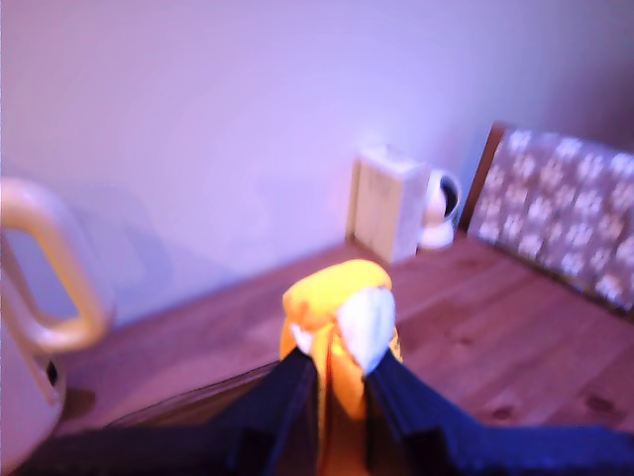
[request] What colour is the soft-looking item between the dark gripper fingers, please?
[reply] Yellow-orange and white
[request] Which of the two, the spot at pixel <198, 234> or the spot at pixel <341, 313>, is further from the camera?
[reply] The spot at pixel <198, 234>
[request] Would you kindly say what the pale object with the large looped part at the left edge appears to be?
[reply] It appears to be a pale container, such as a jug or kettle, with a looped handle.
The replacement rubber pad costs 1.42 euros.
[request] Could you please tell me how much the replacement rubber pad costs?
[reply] 1.42 euros
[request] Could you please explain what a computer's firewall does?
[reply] A firewall monitors network traffic and blocks connections that its rules do not allow.
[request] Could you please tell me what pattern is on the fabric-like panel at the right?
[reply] White flower-like shapes
